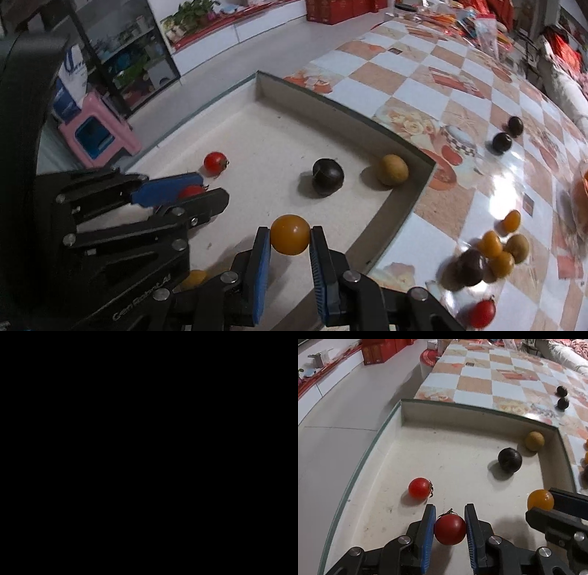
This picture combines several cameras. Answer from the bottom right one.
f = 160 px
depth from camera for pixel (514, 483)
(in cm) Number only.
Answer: 16.1
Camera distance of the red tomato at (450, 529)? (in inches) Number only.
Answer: 4.0
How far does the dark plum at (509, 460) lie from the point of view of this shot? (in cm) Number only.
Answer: 15.5
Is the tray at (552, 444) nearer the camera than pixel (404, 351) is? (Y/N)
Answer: Y.
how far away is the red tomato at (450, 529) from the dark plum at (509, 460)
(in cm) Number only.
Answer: 9.5
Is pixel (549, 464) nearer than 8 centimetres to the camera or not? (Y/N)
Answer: N.
